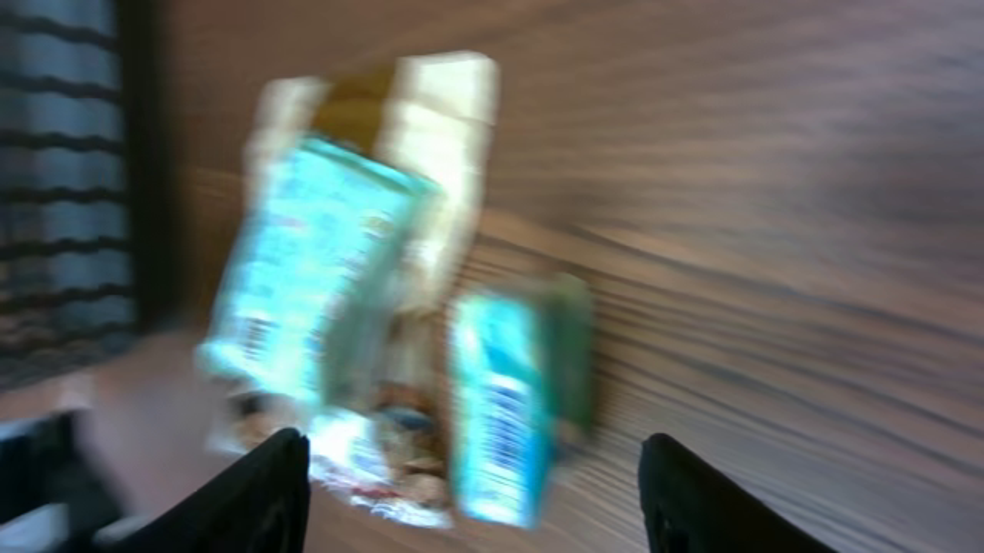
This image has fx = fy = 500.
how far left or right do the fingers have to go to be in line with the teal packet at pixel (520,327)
Right by 1.0cm
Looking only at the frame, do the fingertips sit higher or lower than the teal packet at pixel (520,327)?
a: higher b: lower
b
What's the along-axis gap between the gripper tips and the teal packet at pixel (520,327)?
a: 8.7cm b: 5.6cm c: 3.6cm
b
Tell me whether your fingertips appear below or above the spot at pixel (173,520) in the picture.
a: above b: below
a
